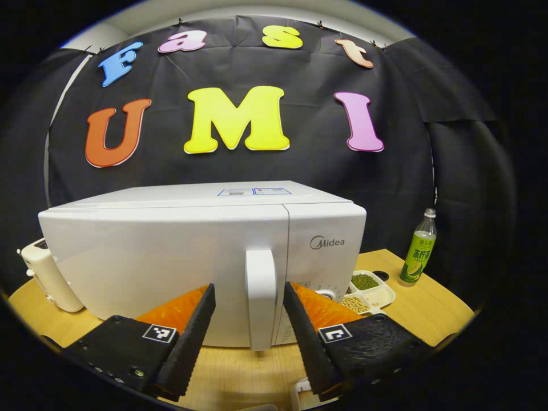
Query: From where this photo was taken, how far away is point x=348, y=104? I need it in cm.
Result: About 55.4 cm.
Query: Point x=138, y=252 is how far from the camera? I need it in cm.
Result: About 11.8 cm.
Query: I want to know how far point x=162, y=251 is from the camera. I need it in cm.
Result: About 12.1 cm.
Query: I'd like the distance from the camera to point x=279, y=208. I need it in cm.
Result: About 13.8 cm.
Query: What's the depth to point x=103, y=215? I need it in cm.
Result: About 11.1 cm.
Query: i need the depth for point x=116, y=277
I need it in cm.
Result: About 11.7 cm.
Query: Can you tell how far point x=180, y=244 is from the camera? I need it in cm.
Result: About 12.2 cm.
